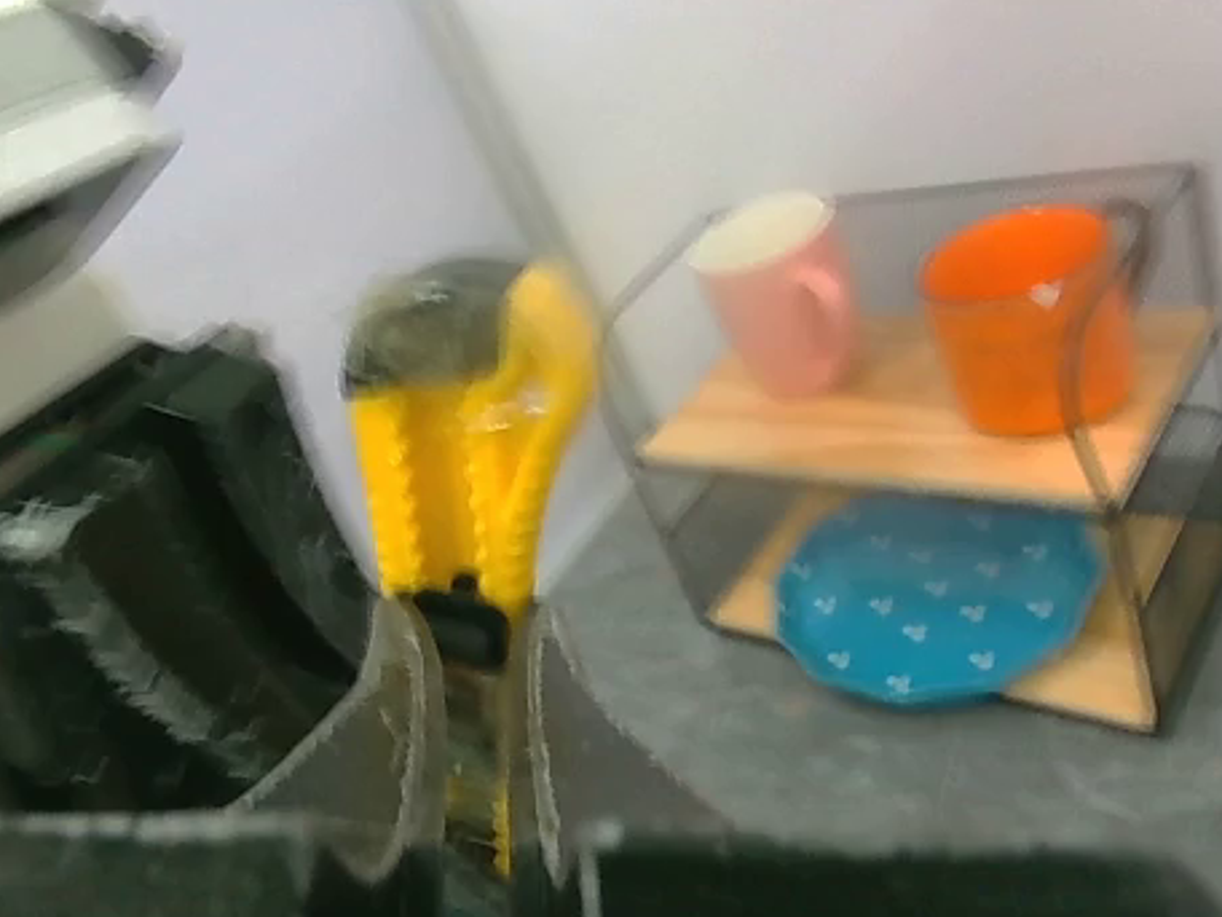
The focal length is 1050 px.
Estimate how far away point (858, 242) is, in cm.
65.3
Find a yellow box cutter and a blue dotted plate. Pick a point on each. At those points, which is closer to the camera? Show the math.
Yellow box cutter: pixel (472, 349), depth: about 12.7 cm
Blue dotted plate: pixel (915, 599), depth: about 66.3 cm
Comparison: 12.7 < 66.3
Closer to the camera: yellow box cutter
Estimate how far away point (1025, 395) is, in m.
0.500
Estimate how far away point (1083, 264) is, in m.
0.480
